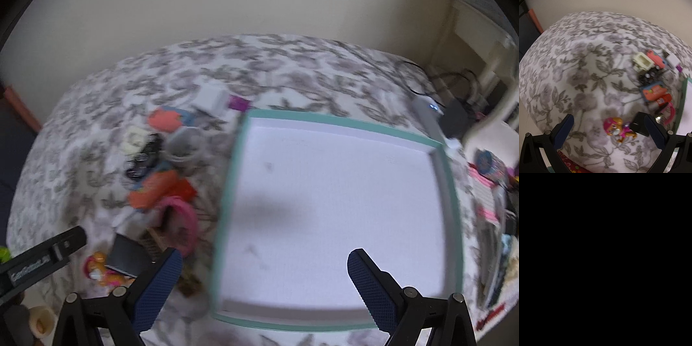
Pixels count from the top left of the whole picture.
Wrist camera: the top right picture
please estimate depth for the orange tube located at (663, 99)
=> 169 mm.
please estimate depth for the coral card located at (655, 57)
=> 210 mm.
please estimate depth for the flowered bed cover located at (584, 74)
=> 230 mm.
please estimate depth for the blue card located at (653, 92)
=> 175 mm.
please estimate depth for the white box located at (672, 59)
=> 197 mm.
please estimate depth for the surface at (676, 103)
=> 178 mm.
